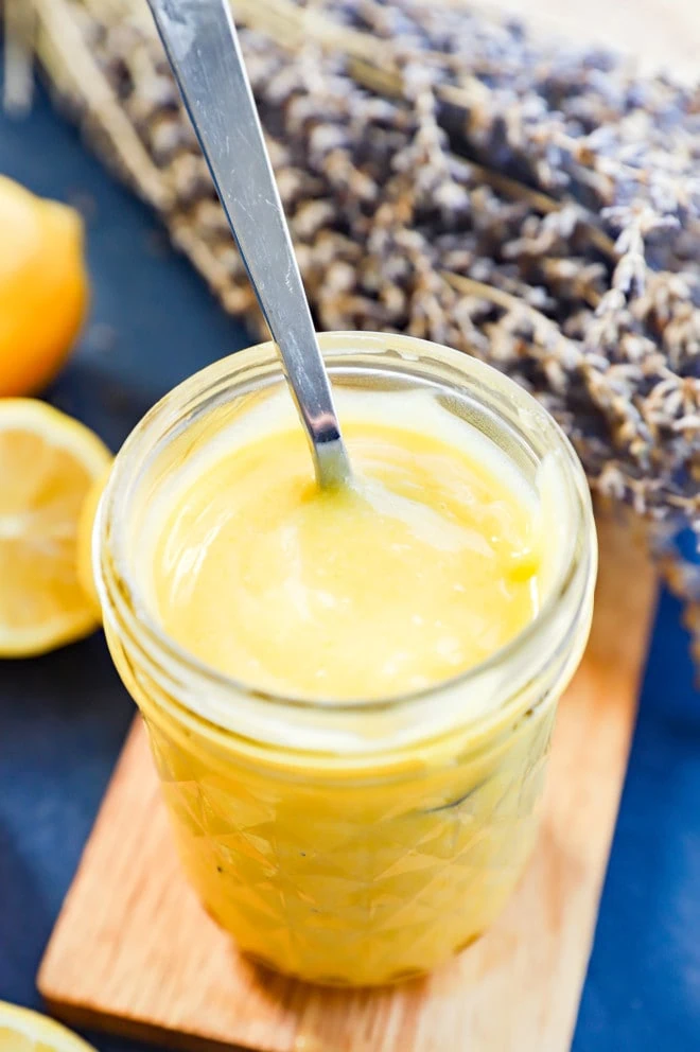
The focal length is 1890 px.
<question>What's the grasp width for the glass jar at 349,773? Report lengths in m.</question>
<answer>0.060</answer>
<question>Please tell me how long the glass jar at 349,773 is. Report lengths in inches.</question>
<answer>3.7</answer>
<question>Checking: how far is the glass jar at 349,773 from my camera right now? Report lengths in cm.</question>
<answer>25.6</answer>
